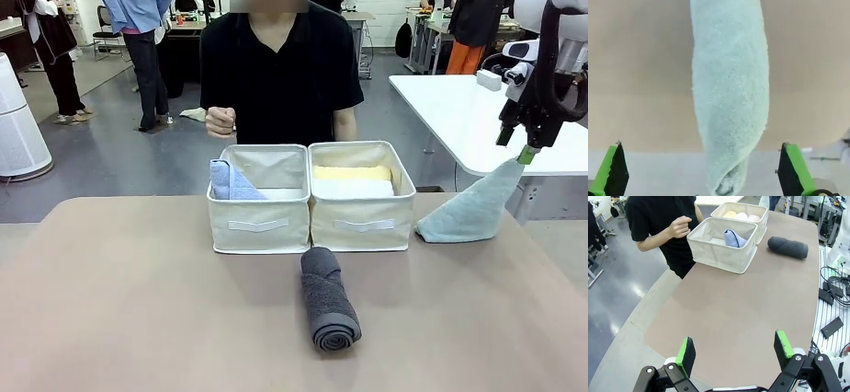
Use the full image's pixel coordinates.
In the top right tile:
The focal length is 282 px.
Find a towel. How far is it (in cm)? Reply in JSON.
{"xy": [729, 69], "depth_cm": 21.5}
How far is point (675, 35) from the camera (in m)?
0.349
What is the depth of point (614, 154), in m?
0.126
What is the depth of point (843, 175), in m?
1.369
